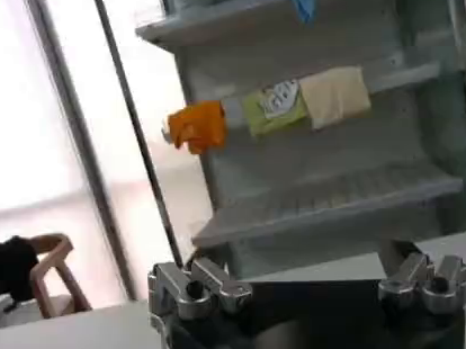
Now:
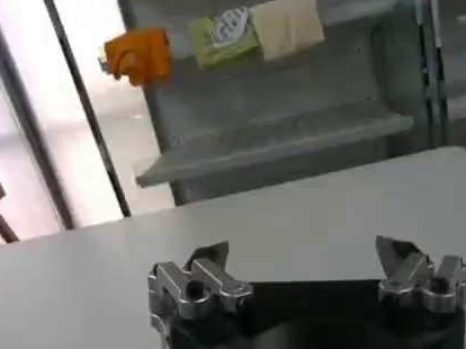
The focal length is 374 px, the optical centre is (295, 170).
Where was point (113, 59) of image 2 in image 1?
[174, 130]
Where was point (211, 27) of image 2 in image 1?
[263, 99]
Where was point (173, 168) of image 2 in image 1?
[225, 230]
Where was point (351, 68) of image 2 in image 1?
[397, 128]
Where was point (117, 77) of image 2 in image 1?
[178, 146]
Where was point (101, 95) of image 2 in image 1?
[161, 157]
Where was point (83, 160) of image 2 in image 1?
[142, 217]
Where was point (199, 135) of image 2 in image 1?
[250, 195]
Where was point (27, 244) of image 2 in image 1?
[100, 314]
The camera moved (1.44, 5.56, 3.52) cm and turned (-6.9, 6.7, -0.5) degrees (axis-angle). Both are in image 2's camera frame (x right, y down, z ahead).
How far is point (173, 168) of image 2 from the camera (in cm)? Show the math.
In image 1: (225, 230)
Lens distortion: small
With the camera's turn undone = (225, 230) rotated by (6.9, -6.7, 0.5) degrees = (179, 185)
Disparity in y = 185 - 168 = 17 px
Pixels from centre = 185 - 170 = 15 px
Depth = (focal length * move down - pixels from centre * move ahead) / disparity = (374 * 5.56 - 15 * 3.52) / 17 = (2079.44 - 52.8) / 17 = 2026.64 / 17 = 119.2 cm
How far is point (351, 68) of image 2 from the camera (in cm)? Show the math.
In image 1: (397, 128)
Lens distortion: small
With the camera's turn undone = (397, 128) rotated by (6.9, -6.7, 0.5) degrees = (353, 84)
Disparity in y = 84 - 68 = 16 px
Pixels from centre = 84 - 170 = -86 px
Depth = (focal length * move down - pixels from centre * move ahead) / disparity = (374 * 5.56 - (-86) * 3.52) / 16 = (2079.44 - (-302.72)) / 16 = 2382.16 / 16 = 148.9 cm
